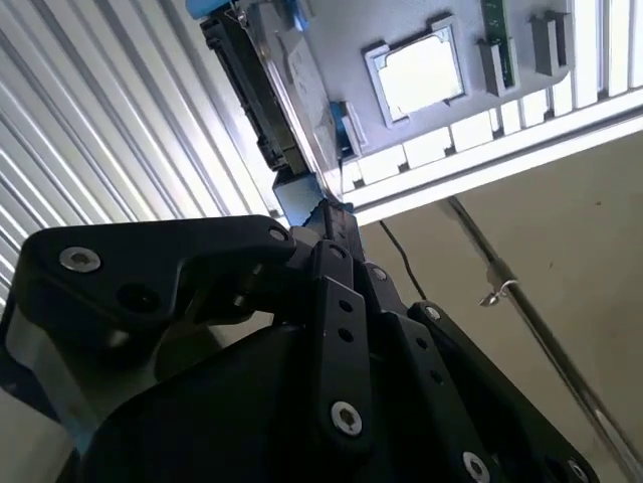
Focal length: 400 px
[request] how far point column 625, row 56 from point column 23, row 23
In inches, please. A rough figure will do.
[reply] 17 inches
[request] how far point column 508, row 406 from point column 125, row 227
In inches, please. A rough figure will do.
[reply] 4 inches
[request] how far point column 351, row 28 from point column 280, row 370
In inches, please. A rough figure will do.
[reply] 10 inches
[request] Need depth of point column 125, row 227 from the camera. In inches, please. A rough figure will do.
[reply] 3 inches
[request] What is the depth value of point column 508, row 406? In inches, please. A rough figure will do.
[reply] 4 inches
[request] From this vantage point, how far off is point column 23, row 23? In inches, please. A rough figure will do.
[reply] 11 inches
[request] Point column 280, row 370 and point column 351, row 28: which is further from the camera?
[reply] point column 351, row 28
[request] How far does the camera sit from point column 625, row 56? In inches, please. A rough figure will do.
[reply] 11 inches
